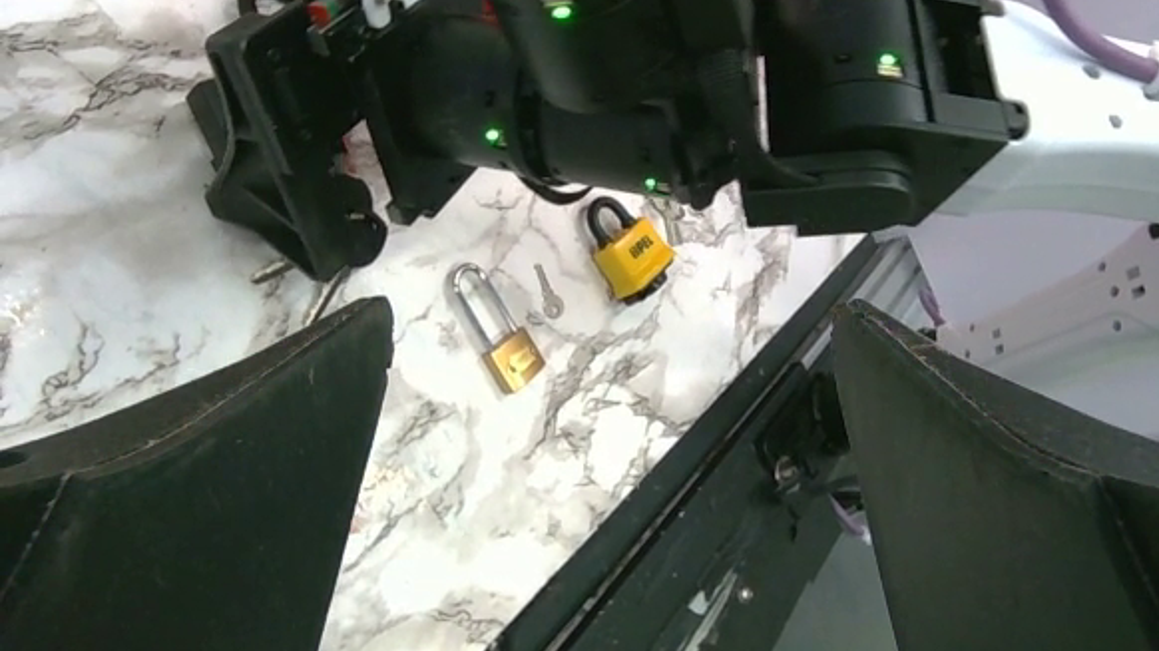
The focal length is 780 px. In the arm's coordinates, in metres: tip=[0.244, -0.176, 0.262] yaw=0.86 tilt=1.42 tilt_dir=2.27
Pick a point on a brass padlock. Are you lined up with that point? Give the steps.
Brass padlock: pixel (510, 357)
Going straight down, the gripper lands at: (166, 468)
Offset right in the picture ≈ 0.153 m
Offset up in the picture ≈ 0.078 m
Picture right, in the arm's axes = (cos(yaw), sin(yaw)) = (cos(0.86), sin(0.86)) = (0.652, 0.758)
Picture up, in the arm's axes = (-sin(yaw), cos(yaw)) = (-0.758, 0.652)
Move = offset right * picture right + offset up * picture up = 0.153 * (0.652, 0.758) + 0.078 * (-0.758, 0.652) = (0.041, 0.167) m
Goal = tip + move = (0.244, -0.176) + (0.041, 0.167) = (0.285, -0.009) m
Length of the move = sqrt(0.041^2 + 0.167^2) = 0.172 m
Lined up (within 0.02 m)? 0.172 >= 0.02, so no
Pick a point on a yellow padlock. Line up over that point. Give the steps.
Yellow padlock: pixel (634, 257)
Going straight down, the gripper lands at: (166, 468)
Offset right in the picture ≈ 0.230 m
Offset up in the picture ≈ 0.157 m
Picture right, in the arm's axes = (cos(yaw), sin(yaw)) = (cos(0.86), sin(0.86)) = (0.652, 0.758)
Picture up, in the arm's axes = (-sin(yaw), cos(yaw)) = (-0.758, 0.652)
Move = offset right * picture right + offset up * picture up = 0.230 * (0.652, 0.758) + 0.157 * (-0.758, 0.652) = (0.031, 0.277) m
Goal = tip + move = (0.244, -0.176) + (0.031, 0.277) = (0.275, 0.101) m
Length of the move = sqrt(0.031^2 + 0.277^2) = 0.279 m
Lined up to begin with (within 0.02 m)? 0.279 >= 0.02, so no
